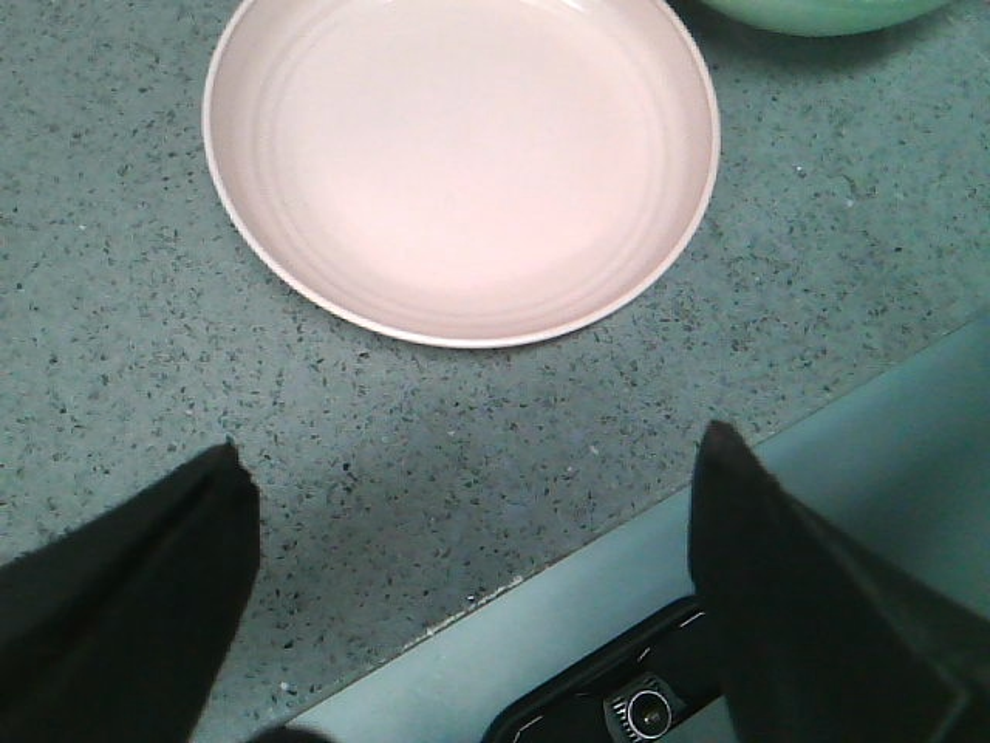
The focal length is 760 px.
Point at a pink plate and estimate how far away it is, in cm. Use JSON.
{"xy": [469, 174], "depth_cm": 31.2}
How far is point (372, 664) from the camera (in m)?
0.249
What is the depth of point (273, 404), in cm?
27.5
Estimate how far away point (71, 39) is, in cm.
32.3
